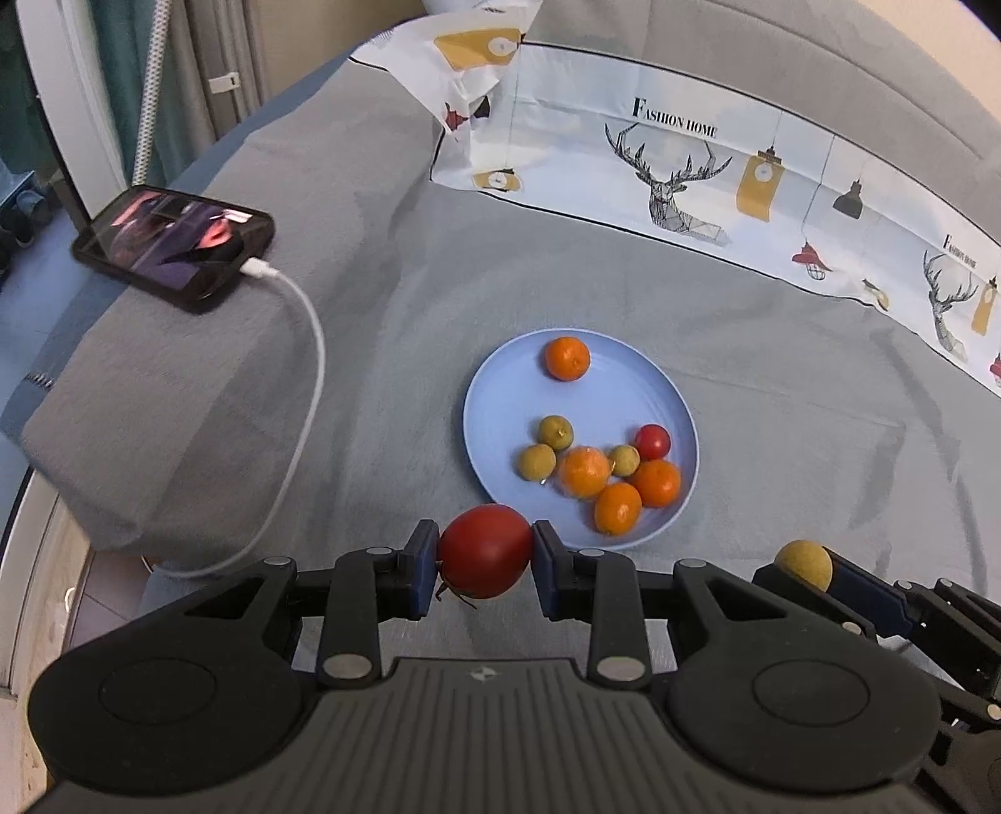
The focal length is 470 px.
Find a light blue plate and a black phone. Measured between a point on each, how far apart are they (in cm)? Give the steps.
Light blue plate: pixel (624, 394), depth ≈ 39.6 cm
Black phone: pixel (182, 247), depth ≈ 22.0 cm
Gap in the image plane ≈ 31.1 cm
Depth gap = 39.6 - 22.0 = 17.6 cm
Total distance = √(gap in the image plane² + depth gap²) = √(31.1² + 17.6²) = 35.7 cm
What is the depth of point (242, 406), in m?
0.23
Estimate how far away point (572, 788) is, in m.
0.04
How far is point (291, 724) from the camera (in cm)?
4.6
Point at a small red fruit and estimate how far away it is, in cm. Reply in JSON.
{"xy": [651, 439], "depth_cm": 35.9}
